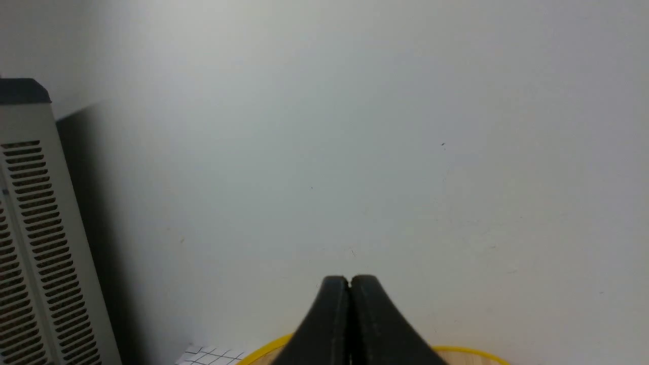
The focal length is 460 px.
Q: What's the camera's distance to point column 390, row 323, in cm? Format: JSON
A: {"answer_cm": 9.0}
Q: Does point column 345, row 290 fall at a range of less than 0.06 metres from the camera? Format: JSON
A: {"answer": false}
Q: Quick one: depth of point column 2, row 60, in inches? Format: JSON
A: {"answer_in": 23.0}
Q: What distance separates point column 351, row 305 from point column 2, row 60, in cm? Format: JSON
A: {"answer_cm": 67.4}
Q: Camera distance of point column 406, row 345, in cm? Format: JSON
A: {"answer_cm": 8.1}
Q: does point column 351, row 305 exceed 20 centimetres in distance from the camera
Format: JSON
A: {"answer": false}
